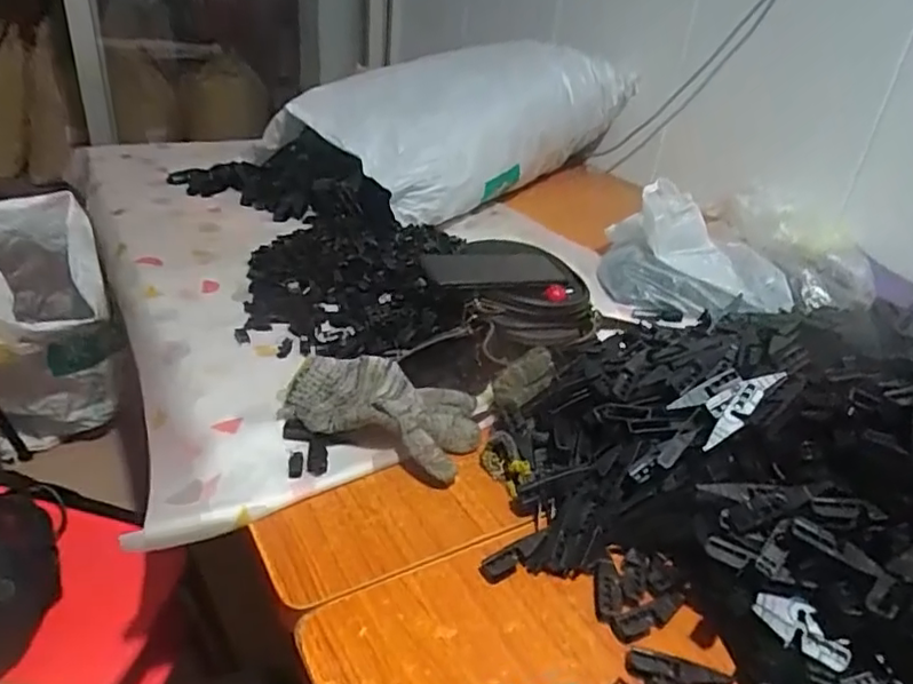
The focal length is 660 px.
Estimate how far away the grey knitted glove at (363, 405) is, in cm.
61.9
